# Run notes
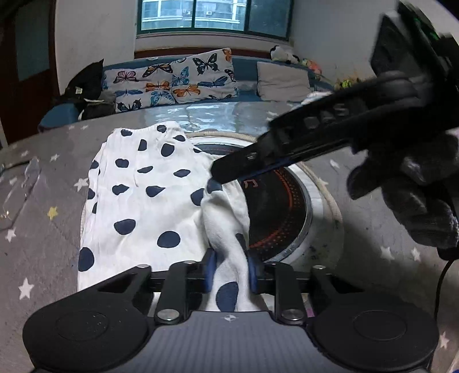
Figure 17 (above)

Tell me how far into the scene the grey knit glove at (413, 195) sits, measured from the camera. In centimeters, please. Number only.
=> 9.3
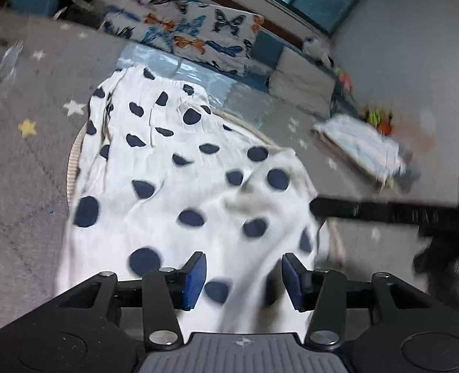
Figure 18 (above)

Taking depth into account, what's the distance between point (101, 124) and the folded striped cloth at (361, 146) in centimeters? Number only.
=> 52.2
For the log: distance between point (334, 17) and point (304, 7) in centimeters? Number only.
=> 41.2
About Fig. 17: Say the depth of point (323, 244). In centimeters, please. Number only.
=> 19.6
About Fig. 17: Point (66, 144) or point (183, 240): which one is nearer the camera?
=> point (183, 240)
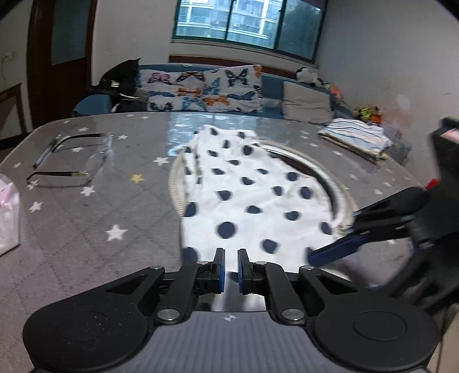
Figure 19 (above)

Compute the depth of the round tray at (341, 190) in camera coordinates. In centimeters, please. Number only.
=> 35.6
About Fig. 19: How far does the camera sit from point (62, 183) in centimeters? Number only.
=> 24.8
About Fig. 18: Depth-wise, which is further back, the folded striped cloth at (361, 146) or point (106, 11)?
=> point (106, 11)
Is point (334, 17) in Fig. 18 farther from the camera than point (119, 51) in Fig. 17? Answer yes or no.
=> yes
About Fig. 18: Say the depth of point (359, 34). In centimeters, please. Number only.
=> 238.0
